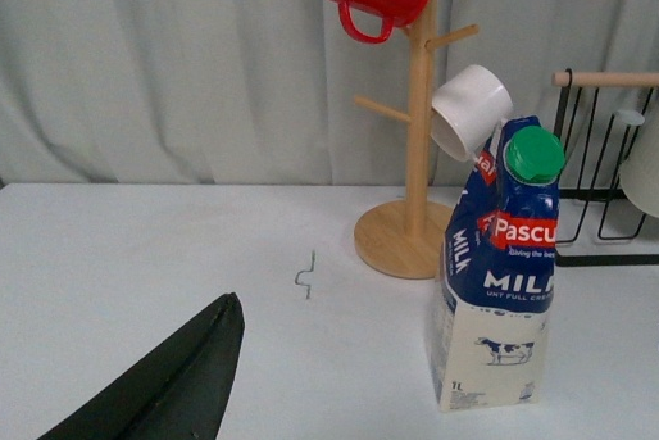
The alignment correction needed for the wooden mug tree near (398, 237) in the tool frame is 6 millimeters to the left and 235 millimeters down.
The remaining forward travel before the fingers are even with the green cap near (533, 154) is 168 millimeters.
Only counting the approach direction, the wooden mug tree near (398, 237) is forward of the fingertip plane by 354 millimeters.
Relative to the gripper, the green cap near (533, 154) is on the right.
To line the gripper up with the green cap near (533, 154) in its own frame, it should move 65 millimeters to the right and 50 millimeters down.
